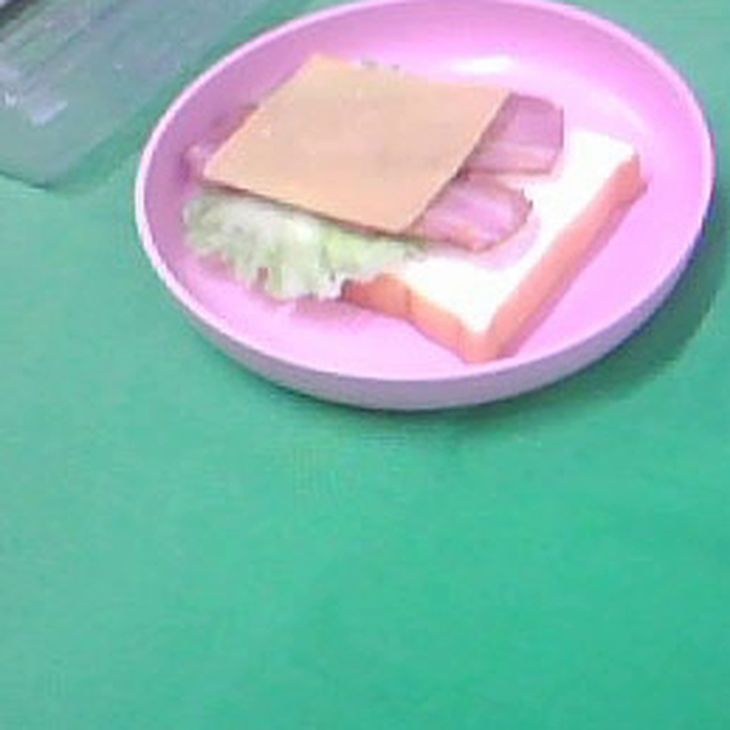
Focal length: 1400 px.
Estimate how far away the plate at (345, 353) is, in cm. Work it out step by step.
Physical size ≈ 19.9 cm
Opposite edges: (143, 247), (711, 153)
Size in the image = √((711 − 143)² + (247 − 153)²) = 576 px
Depth = focal length × physical size / size in the image = 1400 × 19.9 / 576 = 48.4 cm
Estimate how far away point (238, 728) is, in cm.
40.6
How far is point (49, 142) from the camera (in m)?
0.56
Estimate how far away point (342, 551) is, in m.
0.44
